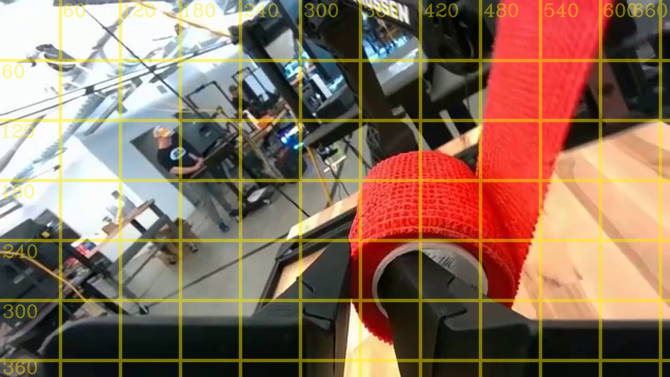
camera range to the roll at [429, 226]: 87 millimetres
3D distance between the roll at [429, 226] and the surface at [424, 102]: 951 millimetres
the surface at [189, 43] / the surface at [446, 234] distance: 5708 millimetres
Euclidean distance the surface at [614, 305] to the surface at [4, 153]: 5399 millimetres
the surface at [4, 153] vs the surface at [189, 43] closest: the surface at [4, 153]
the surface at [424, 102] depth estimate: 972 millimetres
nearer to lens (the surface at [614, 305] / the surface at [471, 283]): the surface at [471, 283]
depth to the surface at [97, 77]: 4154 millimetres
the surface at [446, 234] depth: 87 millimetres
